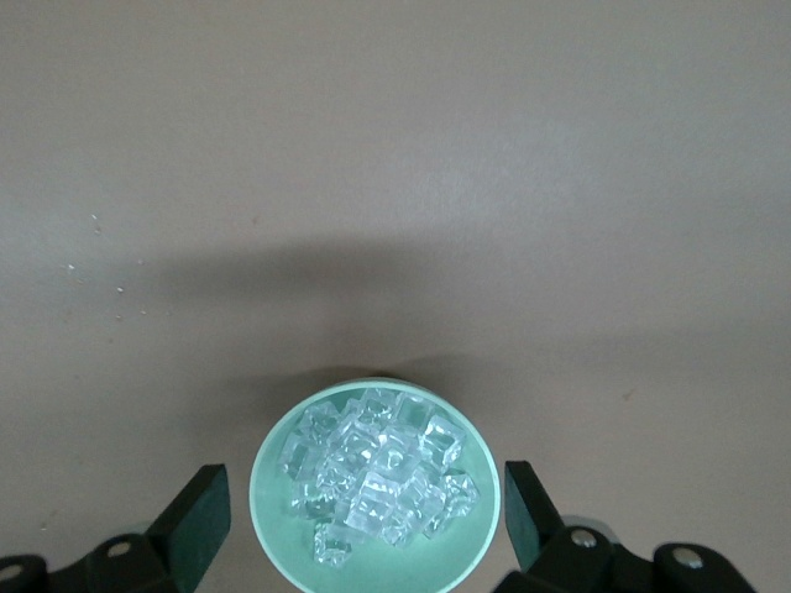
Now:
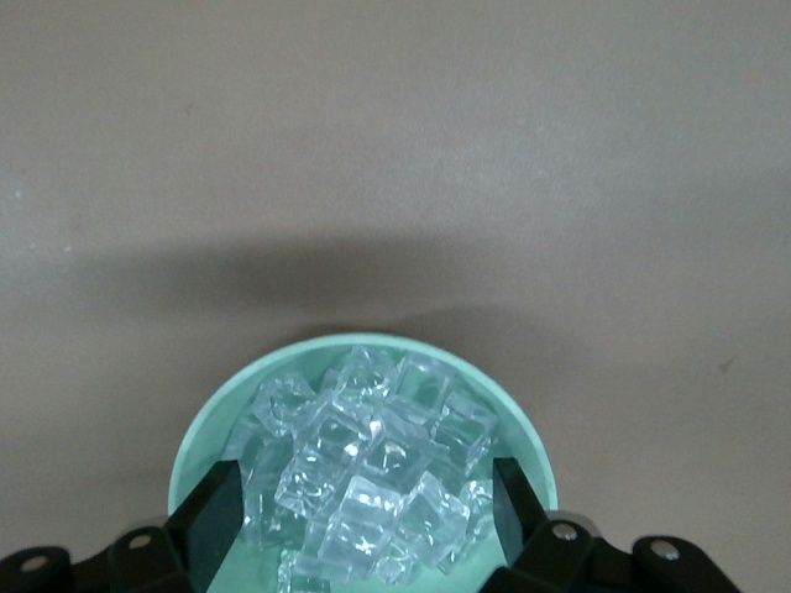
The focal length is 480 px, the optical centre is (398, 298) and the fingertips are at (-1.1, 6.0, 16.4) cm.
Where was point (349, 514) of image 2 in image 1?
[365, 497]
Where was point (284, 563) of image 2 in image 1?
[319, 532]
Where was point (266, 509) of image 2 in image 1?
[309, 494]
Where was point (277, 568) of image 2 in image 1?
[314, 536]
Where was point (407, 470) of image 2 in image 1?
[403, 467]
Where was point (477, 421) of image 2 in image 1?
[451, 436]
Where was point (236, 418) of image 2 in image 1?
[288, 432]
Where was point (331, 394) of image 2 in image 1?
[353, 417]
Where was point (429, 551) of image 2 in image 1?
[418, 522]
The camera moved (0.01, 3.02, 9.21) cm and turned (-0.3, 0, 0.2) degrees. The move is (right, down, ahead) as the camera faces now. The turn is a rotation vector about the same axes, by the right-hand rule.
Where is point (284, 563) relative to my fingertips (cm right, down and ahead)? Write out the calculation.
In image 1: (319, 532)
Lens distortion: small
With the camera's turn undone = (319, 532) rotated by (0.3, 0, -0.2) degrees = (320, 529)
Shift in x = 320 − 284 = 36 px
Pixels from centre = 320 − 398 = -78 px
Depth = (focal length × move right − pixels from centre × move ahead) / shift = (480 × 0.01 − (-78) × 9.21) / 36 = (4.8 − (-718.38)) / 36 = 723.18 / 36 = 20.1 cm
Right of the camera ≈ -4.8 cm
Down from the camera ≈ 11.3 cm
Offset = (right, down, depth) − fingertips = (-4.8, 11.3, 20.1) − (-1.1, 6.0, 16.4) = (-3.7, 5.3, 3.7) cm
Would closing now pinch that exact spot? no
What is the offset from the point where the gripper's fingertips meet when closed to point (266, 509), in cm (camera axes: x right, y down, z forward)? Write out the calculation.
In image 1: (309, 494)
Lens distortion: small
With the camera's turn undone = (309, 494) rotated by (0.3, 0, -0.2) degrees = (310, 491)
Shift in x = 310 − 266 = 44 px
Pixels from centre = 310 − 398 = -88 px
Depth = (focal length × move right − pixels from centre × move ahead) / shift = (480 × 0.01 − (-88) × 9.21) / 44 = (4.8 − (-810.48)) / 44 = 815.28 / 44 = 18.5 cm
Right of the camera = (x − centre x) × depth / focal length = (266 − 398) × 18.5 / 480 = -5.1 cm
Down from the camera = (y − centre y) × depth / focal length = (509 − 298) × 18.5 / 480 = 8.1 cm
Offset = (right, down, depth) − fingertips = (-5.1, 8.1, 18.5) − (-1.1, 6.0, 16.4) = (-4.0, 2.1, 2.1) cm
Would closing now pinch that exact spot? no
